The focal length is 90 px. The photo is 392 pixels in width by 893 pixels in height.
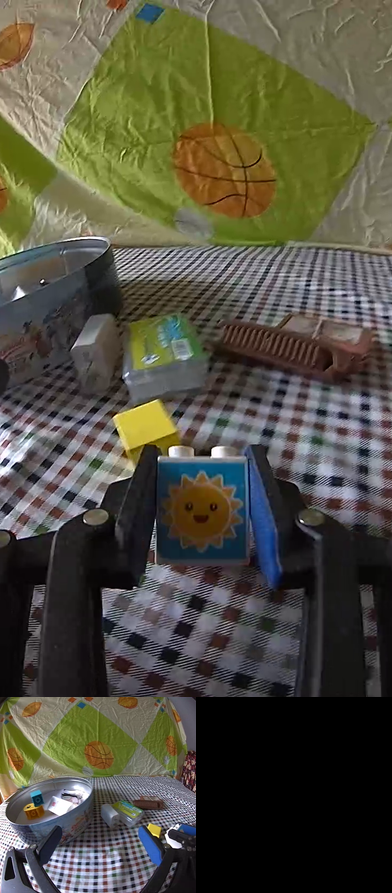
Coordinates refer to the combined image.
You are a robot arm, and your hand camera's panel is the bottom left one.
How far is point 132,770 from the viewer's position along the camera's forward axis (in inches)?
20.59

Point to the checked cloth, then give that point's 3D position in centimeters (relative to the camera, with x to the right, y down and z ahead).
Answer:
[102,855], at (0.8, 10.3, 13.3)

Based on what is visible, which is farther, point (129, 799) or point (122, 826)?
point (129, 799)

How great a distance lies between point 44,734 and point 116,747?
39.5cm

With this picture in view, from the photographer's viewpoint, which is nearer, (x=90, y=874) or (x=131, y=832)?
(x=90, y=874)

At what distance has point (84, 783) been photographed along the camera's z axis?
30.4 cm

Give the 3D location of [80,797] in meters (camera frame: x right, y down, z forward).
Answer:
(-0.052, 0.006, 0.271)

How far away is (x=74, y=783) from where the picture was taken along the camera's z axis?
1.094 ft

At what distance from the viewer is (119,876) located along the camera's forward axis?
9.3 centimetres

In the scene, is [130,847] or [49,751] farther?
[49,751]

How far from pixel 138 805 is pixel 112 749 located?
1.123ft

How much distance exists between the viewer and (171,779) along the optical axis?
1.620 ft

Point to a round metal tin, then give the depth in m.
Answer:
[78, 817], 0.162 m

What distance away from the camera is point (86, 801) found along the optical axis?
0.577ft

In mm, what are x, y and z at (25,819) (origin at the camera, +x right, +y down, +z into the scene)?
(-218, 68, 207)

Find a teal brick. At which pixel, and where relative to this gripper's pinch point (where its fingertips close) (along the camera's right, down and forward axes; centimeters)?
(36, 798), offset (-16.6, -3.5, 7.7)

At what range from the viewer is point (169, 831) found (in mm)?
116

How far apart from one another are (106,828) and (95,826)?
0.027 m

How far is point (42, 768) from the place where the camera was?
44.5 centimetres

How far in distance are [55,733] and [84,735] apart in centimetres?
15.4

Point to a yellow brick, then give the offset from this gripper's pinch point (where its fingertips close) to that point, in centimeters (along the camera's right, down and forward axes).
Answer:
(33,812), offset (-17.9, 0.3, 7.5)
